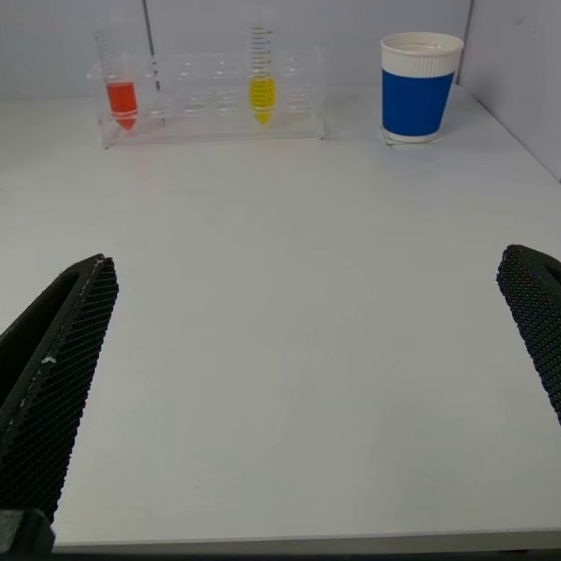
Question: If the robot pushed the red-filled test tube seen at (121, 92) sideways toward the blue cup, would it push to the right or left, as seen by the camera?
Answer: Right

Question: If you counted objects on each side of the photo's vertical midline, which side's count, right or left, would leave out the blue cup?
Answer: Left

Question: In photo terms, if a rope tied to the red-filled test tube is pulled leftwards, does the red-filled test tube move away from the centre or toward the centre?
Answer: Away from the centre

